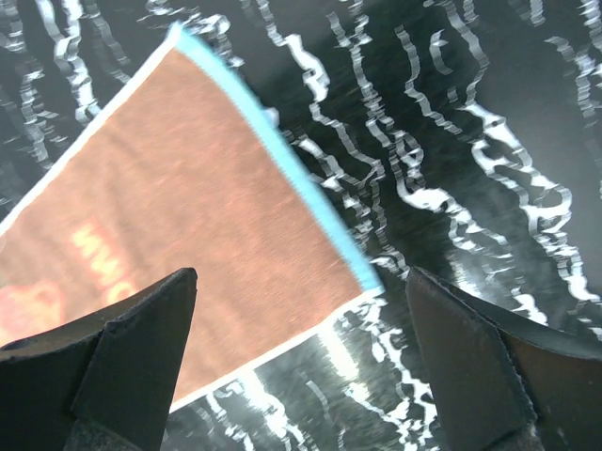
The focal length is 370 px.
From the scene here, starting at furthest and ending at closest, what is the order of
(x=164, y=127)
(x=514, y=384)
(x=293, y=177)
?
(x=164, y=127)
(x=293, y=177)
(x=514, y=384)

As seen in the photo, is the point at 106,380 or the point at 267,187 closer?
the point at 106,380

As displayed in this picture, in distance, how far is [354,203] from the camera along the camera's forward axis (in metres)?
0.28

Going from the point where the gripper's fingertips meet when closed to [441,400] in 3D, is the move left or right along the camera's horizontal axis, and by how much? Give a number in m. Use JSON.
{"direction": "right", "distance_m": 0.045}

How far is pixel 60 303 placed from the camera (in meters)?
0.38

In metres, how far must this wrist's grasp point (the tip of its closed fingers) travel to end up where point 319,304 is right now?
0.15

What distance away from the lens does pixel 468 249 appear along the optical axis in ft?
0.85

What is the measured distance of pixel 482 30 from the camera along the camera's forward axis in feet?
0.76

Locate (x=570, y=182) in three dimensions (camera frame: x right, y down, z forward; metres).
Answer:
(0.171, -0.030, 0.235)

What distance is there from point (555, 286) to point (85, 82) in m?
0.41

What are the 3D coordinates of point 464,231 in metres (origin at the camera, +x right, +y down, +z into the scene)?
(0.112, 0.001, 0.258)

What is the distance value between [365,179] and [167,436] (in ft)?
1.07

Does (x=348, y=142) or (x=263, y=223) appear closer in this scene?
(x=348, y=142)

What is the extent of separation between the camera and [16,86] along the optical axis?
1.120ft

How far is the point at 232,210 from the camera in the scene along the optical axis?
30.3 centimetres

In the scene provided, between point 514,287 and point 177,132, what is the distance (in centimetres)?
28.4

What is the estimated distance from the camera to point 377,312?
0.941ft

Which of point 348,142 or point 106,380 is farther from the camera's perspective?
point 348,142

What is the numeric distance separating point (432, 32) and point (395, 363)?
242mm

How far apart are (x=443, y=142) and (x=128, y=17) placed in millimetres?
268

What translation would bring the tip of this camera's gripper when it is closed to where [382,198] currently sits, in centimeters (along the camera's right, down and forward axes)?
(5.8, -4.2, 12.0)

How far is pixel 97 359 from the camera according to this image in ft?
0.26

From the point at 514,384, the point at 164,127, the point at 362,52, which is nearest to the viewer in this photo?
the point at 514,384

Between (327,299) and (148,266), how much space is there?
6.59 inches

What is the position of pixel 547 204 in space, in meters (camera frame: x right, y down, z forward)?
(0.160, -0.017, 0.241)

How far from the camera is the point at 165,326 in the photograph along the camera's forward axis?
11.7cm

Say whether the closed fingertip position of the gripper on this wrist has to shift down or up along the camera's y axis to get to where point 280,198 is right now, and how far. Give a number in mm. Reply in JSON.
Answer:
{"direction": "up", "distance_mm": 44}
